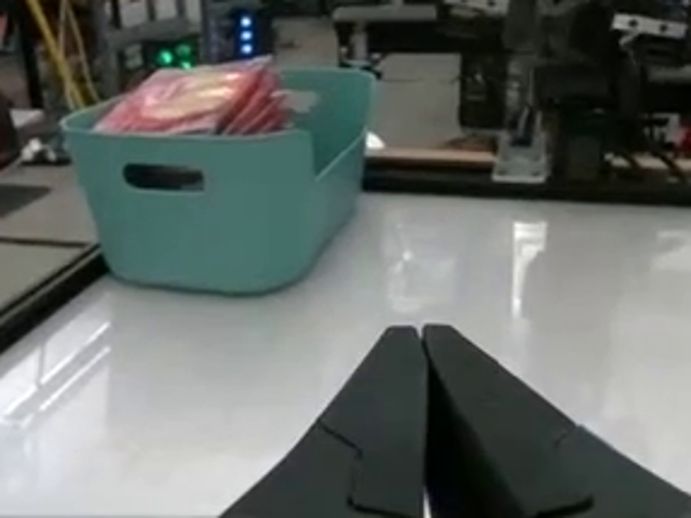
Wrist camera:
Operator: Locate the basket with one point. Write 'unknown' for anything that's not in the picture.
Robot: x=215, y=193
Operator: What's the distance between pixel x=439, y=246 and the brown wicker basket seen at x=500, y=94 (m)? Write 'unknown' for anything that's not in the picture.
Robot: unknown
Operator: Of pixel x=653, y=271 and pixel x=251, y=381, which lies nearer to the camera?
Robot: pixel x=251, y=381
